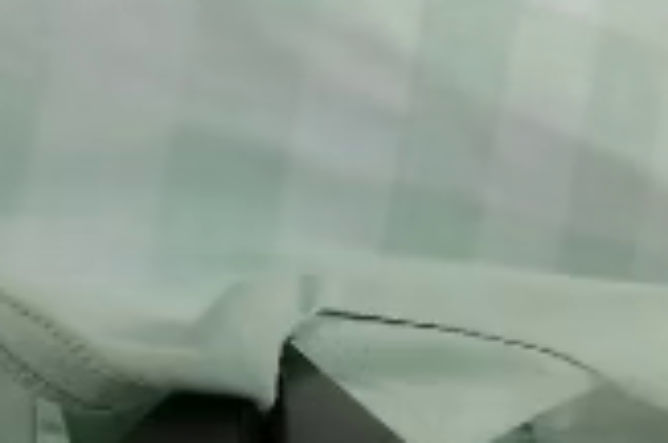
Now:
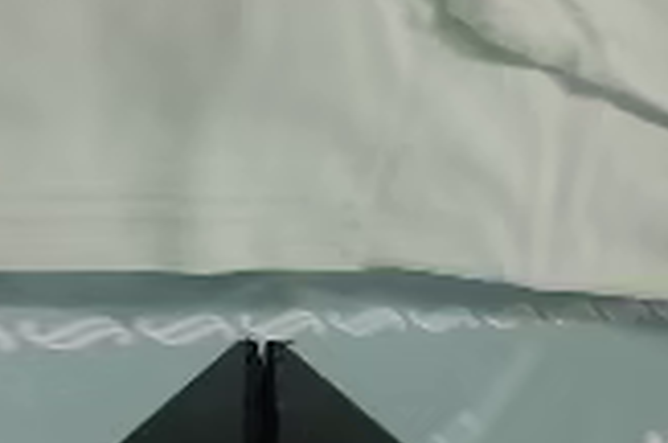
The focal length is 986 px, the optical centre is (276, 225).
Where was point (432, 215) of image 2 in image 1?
out of view
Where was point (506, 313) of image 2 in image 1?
out of view
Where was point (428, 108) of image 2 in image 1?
out of view
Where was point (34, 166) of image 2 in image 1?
out of view
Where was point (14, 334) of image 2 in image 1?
out of view
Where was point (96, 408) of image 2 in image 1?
out of view
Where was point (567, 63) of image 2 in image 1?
out of view
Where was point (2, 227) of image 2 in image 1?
out of view
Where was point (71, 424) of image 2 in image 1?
out of view
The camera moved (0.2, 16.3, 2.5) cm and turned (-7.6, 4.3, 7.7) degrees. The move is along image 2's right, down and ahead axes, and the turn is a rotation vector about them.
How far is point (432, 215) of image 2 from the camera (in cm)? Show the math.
In image 1: out of view, so can't triangulate
Estimated depth ≈ 34.2 cm
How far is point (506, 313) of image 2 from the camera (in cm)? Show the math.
In image 1: out of view, so can't triangulate
Estimated depth ≈ 36.8 cm
